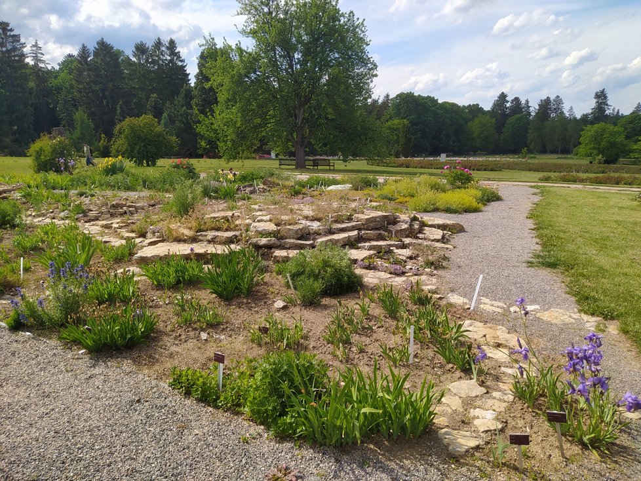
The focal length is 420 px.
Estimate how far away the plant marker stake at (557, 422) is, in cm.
240.6
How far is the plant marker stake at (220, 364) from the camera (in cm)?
306.1
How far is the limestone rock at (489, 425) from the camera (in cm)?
274.6
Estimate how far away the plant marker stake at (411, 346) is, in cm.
346.3
